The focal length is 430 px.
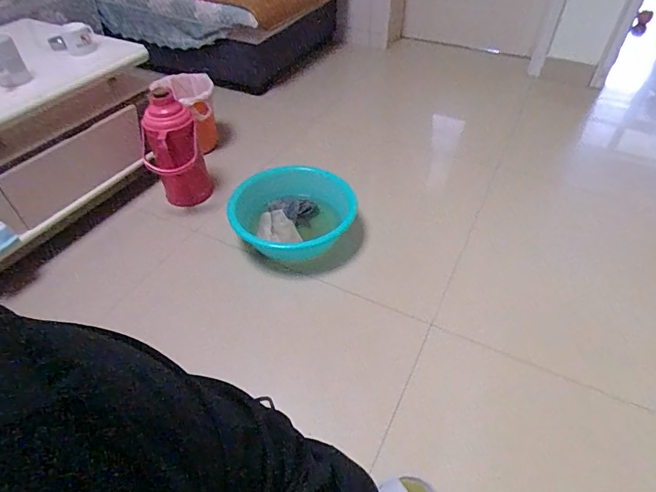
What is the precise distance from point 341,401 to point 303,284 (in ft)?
1.18

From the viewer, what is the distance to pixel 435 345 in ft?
3.60

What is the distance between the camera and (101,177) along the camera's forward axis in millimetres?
1390

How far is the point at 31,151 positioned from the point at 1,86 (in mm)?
188

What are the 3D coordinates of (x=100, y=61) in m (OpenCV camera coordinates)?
(-0.700, -0.568, 1.311)

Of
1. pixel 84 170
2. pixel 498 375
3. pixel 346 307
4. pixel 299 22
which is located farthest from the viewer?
pixel 299 22

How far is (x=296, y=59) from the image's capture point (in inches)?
85.41

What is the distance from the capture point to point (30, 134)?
1.10m

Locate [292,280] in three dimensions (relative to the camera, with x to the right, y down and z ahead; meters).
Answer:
(-0.107, 0.105, 1.288)

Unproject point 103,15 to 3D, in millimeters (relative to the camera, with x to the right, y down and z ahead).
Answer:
(-1121, -1150, 2130)

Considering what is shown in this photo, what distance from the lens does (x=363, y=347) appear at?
1.13m

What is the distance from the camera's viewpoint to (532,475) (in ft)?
3.02

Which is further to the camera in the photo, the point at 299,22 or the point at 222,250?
the point at 299,22

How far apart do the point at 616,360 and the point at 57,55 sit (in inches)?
74.29

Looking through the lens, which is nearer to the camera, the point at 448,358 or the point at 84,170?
the point at 448,358

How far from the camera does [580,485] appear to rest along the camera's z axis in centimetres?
92.0

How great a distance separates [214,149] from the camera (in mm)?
1735

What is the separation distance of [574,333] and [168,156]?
129.5cm

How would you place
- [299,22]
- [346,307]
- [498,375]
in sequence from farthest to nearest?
[299,22] > [346,307] > [498,375]

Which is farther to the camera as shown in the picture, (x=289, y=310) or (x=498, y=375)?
(x=289, y=310)

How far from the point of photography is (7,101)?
1.10 m

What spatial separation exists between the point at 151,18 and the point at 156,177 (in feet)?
3.26

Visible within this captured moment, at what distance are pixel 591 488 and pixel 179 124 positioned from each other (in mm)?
1414
